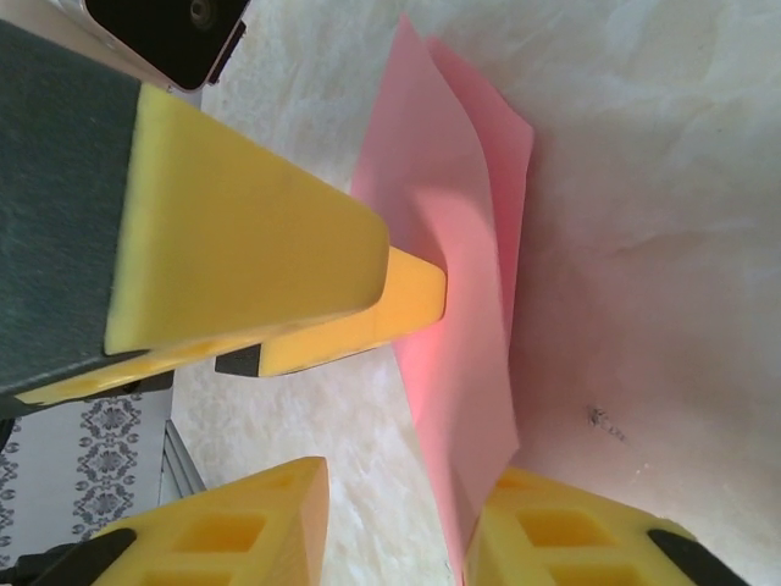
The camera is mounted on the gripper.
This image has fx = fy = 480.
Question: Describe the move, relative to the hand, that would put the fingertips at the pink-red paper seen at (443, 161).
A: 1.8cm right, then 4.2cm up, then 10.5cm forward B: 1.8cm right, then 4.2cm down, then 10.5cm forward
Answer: A

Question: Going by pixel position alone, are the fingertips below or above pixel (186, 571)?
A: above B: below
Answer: A

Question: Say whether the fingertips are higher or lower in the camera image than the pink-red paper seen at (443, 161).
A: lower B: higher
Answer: A

